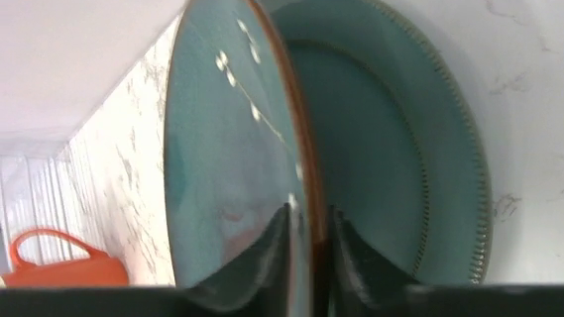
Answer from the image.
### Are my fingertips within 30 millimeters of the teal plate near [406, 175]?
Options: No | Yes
No

